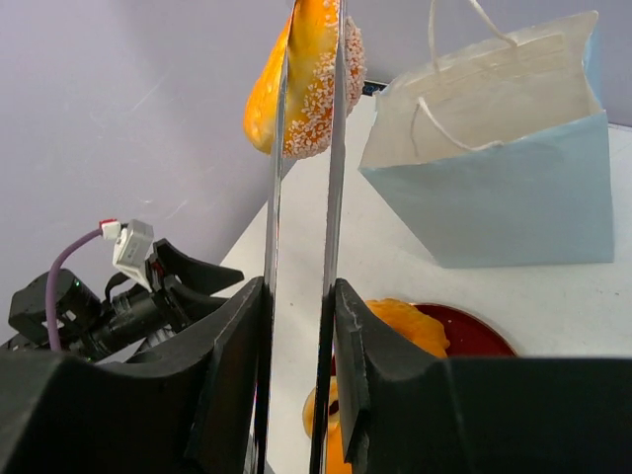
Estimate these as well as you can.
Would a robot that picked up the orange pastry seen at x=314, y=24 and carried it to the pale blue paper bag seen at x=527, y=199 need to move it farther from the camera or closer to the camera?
Farther
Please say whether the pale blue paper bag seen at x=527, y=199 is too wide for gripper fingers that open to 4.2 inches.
Yes
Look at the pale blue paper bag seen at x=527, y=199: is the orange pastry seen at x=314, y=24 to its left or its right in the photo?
Left
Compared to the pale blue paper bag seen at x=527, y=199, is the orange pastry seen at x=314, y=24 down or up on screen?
Up
